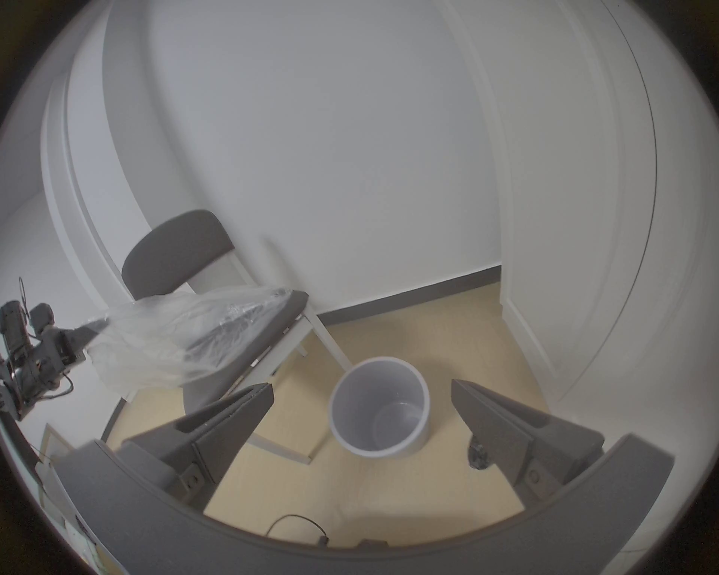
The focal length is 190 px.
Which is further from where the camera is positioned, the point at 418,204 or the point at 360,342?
the point at 360,342

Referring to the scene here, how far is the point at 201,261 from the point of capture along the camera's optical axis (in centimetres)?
53.4

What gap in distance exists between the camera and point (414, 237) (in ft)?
2.38

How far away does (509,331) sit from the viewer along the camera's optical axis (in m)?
0.59

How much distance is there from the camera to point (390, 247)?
76.0cm

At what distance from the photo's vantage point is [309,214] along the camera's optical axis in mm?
705

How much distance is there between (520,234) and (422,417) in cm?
46.6

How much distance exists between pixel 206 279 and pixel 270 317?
1.670ft

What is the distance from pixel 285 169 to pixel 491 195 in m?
0.77

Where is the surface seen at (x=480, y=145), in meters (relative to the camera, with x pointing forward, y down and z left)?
(0.501, -0.484, -0.412)

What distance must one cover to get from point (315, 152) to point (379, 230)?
36.4 cm

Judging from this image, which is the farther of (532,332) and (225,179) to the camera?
(225,179)

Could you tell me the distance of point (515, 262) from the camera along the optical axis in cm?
44.0

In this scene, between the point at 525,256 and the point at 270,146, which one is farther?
the point at 270,146

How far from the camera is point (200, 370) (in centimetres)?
30.9

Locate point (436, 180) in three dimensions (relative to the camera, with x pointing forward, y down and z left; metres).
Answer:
(0.597, -0.370, -0.266)

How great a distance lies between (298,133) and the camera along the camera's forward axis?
0.53 m

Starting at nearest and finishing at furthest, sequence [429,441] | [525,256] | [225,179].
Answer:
[525,256] → [429,441] → [225,179]

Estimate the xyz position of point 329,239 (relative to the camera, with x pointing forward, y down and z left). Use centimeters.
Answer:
(75.8, -19.2, 12.1)

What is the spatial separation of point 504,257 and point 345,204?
560 millimetres

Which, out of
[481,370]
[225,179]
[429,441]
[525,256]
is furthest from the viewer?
[225,179]

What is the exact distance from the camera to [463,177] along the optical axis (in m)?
0.57

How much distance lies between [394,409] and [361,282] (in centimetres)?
52.9
